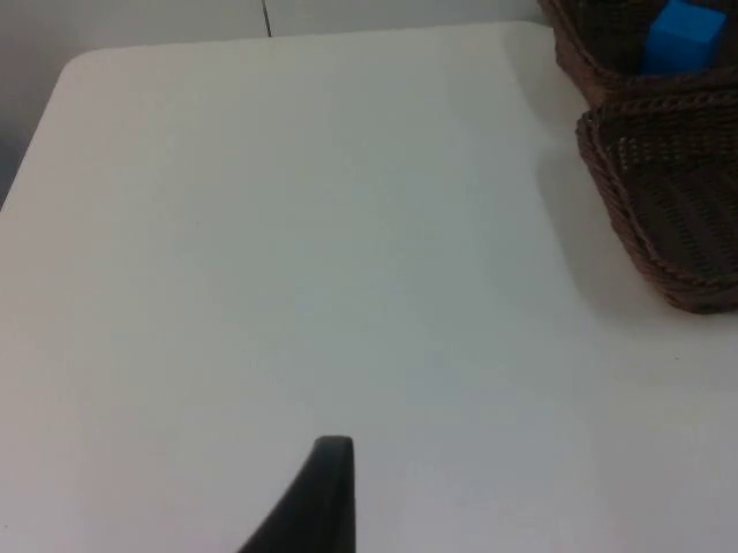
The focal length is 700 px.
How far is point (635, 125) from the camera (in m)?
0.548
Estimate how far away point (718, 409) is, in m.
0.443
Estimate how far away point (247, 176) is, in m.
0.610
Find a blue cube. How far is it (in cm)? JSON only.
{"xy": [686, 37], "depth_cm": 58.9}
